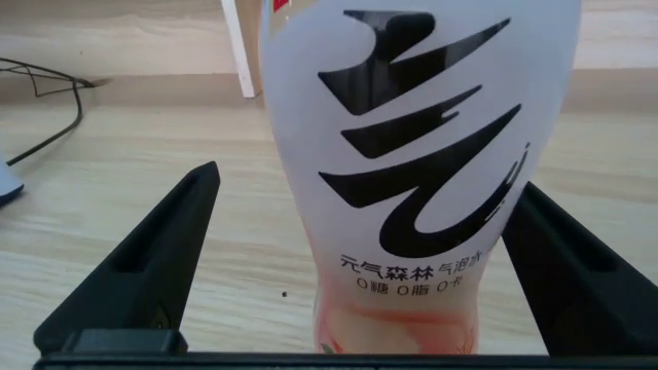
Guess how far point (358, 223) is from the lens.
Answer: It's about 7.4 cm away.
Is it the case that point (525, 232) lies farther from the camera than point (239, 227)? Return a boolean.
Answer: false
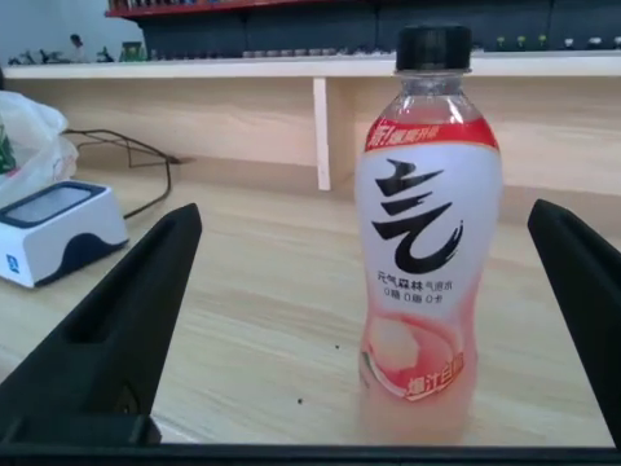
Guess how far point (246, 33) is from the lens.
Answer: It's about 216.8 cm away.
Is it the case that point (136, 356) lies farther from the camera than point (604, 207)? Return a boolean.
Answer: false
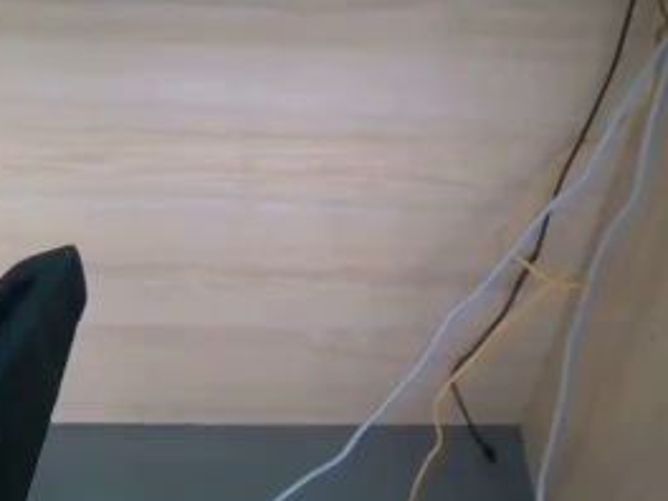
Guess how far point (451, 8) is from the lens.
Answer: It's about 78.9 cm away.
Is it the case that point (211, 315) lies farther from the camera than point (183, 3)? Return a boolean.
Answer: true
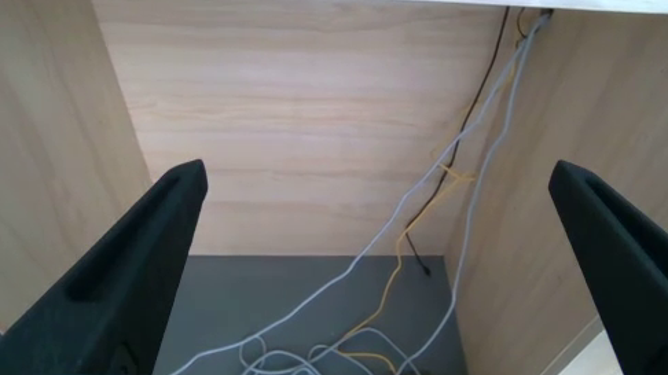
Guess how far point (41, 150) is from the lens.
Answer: It's about 62.6 cm away.
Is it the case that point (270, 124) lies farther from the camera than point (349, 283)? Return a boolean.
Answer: false
